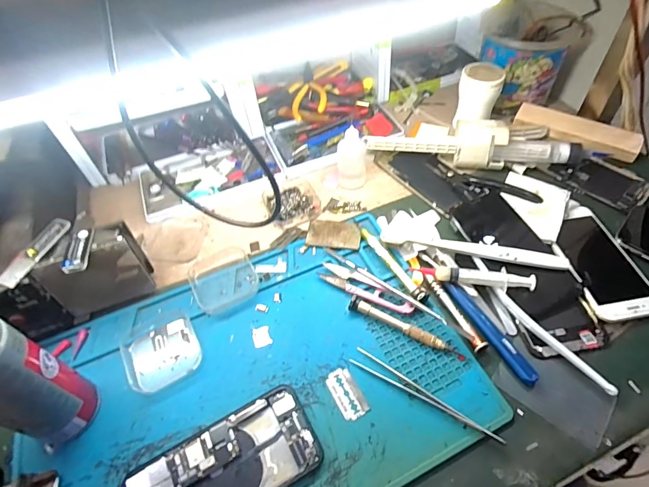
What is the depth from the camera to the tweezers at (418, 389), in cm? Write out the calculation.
Opposite edges: (352, 359), (505, 444)
Actual size across the view ≈ 14.7 cm
Size in the image = √((505 − 352)² + (444 − 359)²) = 175 px
Focal length ≈ 400 px
Distance = focal length × actual size ÷ size in the image = 400 × 14.7 ÷ 175 = 33.6 cm
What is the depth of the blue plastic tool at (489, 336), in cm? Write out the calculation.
Opposite edges: (447, 282), (535, 384)
Actual size across the view ≈ 12.5 cm
Size in the image = √((535 − 447)² + (384 − 282)²) = 135 px
Distance = focal length × actual size ÷ size in the image = 400 × 12.5 ÷ 135 = 37.0 cm
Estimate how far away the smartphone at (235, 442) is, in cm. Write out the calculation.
Opposite edges: (124, 486), (291, 390)
Actual size across the view ≈ 14.6 cm
Size in the image = √((291 − 124)² + (486 − 390)²) = 193 px
Distance = focal length × actual size ÷ size in the image = 400 × 14.6 ÷ 193 = 30.3 cm
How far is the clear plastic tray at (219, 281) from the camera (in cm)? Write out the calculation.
Opposite edges: (194, 298), (254, 267)
Actual size across the view ≈ 7.2 cm
Size in the image = √((254 − 194)² + (298 − 267)²) = 68 px
Distance = focal length × actual size ÷ size in the image = 400 × 7.2 ÷ 68 = 42.4 cm
